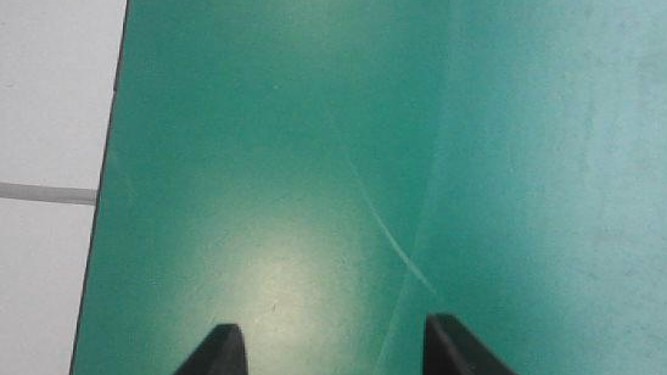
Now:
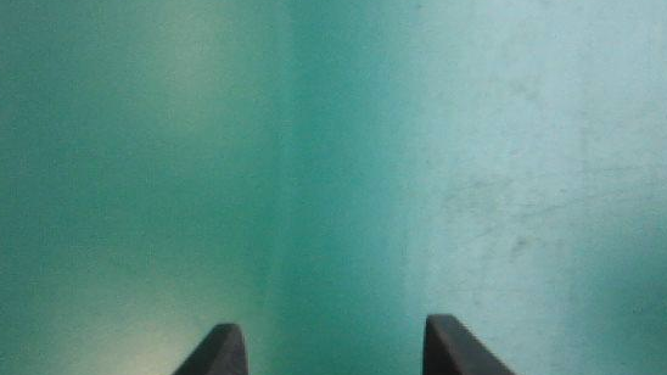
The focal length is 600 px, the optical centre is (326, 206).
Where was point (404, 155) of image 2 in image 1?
[594, 16]
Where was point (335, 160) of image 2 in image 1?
[511, 23]
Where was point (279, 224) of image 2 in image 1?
[445, 93]
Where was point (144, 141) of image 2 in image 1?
[307, 7]
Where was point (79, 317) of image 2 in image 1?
[247, 179]
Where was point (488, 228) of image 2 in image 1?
out of view
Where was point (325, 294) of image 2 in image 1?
[492, 166]
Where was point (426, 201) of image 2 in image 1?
[616, 68]
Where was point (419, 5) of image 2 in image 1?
out of view
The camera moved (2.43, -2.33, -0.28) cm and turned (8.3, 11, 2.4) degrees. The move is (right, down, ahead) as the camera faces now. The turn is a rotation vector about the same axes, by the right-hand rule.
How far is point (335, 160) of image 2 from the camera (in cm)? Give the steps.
Same point in image 1: (511, 23)
Lens distortion: small
Corrected for the turn = (511, 23) rotated by (-8.3, -11, -2.4) degrees = (381, 115)
Parallax in x = 381 - 335 = 46 px
Pixels from centre = 381 - 326 = 55 px
Depth = (focal length * move right - pixels from centre * move ahead) / parallax = (600 * 2.43 - 55 * (-0.28)) / 46 = (1458 - (-15.4)) / 46 = 1473.4 / 46 = 32.0 cm
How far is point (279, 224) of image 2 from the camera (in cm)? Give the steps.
Same point in image 1: (445, 93)
Lens distortion: small
Corrected for the turn = (445, 93) rotated by (-8.3, -11, -2.4) degrees = (324, 180)
Parallax in x = 324 - 279 = 45 px
Pixels from centre = 324 - 326 = -2 px
Depth = (focal length * move right - pixels from centre * move ahead) / parallax = (600 * 2.43 - (-2) * (-0.28)) / 45 = (1458 - 0.56) / 45 = 1457.44 / 45 = 32.4 cm
